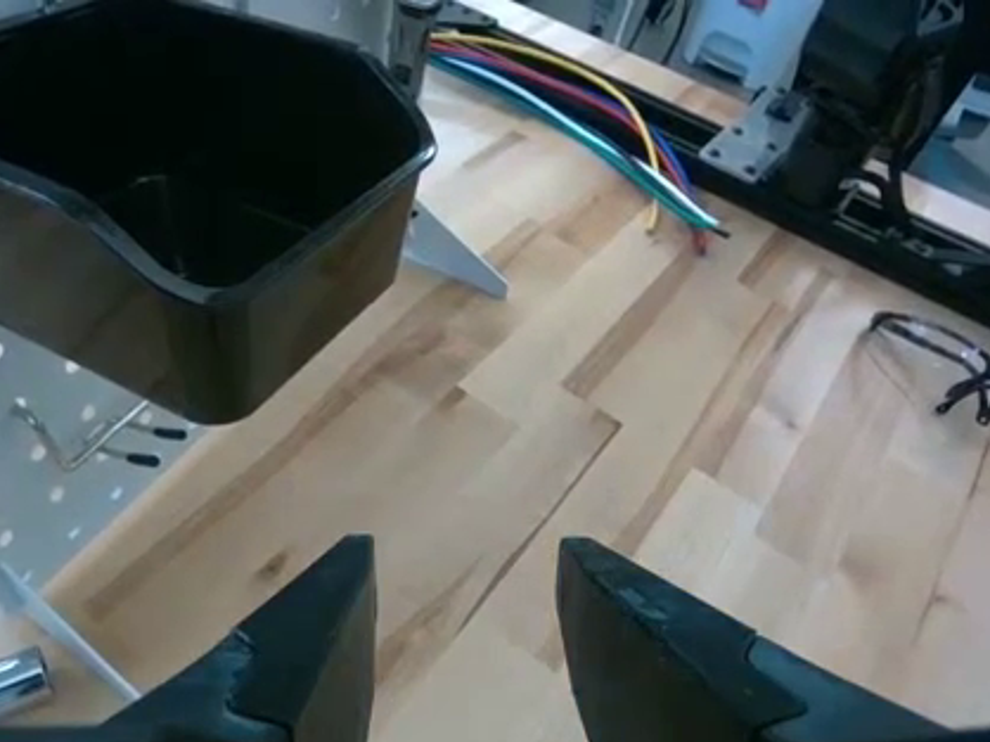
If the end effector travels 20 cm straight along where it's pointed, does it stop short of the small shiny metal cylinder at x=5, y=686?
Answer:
no
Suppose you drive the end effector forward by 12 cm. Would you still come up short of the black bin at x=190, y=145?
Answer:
yes
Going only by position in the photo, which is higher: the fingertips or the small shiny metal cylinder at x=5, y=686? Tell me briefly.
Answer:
The fingertips are higher in the photo.
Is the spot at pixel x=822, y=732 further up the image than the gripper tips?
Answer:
No.
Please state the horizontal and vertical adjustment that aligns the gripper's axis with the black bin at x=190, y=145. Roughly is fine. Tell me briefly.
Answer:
Go 8 cm to the left and 6 cm up.
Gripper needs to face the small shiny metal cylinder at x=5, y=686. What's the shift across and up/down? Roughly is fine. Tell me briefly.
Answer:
Translate 16 cm to the left and 13 cm down.
